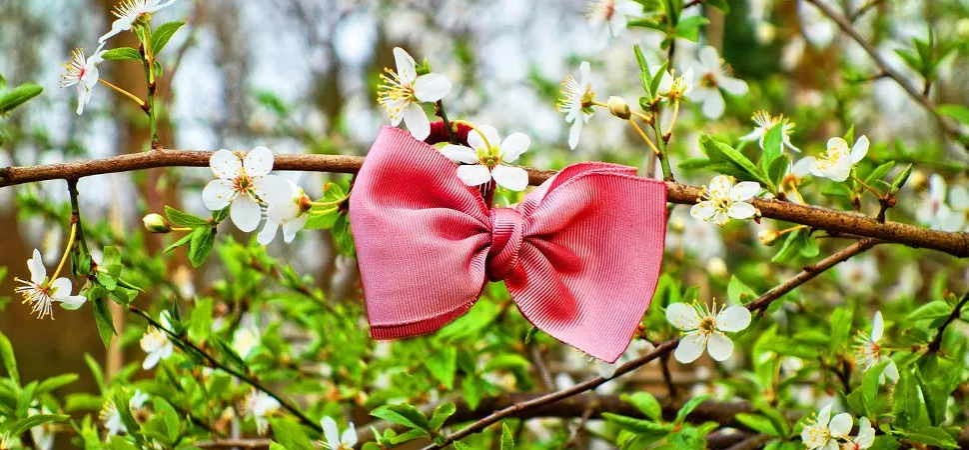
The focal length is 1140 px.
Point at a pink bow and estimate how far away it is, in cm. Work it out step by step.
Location: (523, 247)
Edges: (353, 226), (658, 265)
Span in the image = sqrt((658 - 353)^2 + (265 - 226)^2) = 307 px
Actual span ≈ 7.7 cm
Depth = focal length * actual span / span in the image = 1140 * 7.7 / 307 = 28.6 cm
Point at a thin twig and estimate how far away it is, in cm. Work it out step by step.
Location: (230, 369)
Edges: (128, 307), (322, 429)
Span in the image = sqrt((322 - 128)^2 + (429 - 307)^2) = 229 px
Actual span ≈ 7.1 cm
Depth = focal length * actual span / span in the image = 1140 * 7.1 / 229 = 35.3 cm
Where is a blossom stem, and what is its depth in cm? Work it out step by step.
Location: (66, 250)
Edges: (55, 279), (76, 222)
Span in the image = sqrt((76 - 55)^2 + (279 - 222)^2) = 61 px
Actual span ≈ 1.5 cm
Depth = focal length * actual span / span in the image = 1140 * 1.5 / 61 = 28.0 cm
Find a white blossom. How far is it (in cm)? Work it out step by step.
Location: (410, 93)
Edges: (399, 47), (422, 140)
Span in the image = sqrt((422 - 399)^2 + (140 - 47)^2) = 96 px
Actual span ≈ 2.4 cm
Depth = focal length * actual span / span in the image = 1140 * 2.4 / 96 = 28.5 cm
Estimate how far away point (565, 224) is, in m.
0.289
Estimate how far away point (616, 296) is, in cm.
28.9
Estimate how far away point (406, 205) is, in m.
0.284
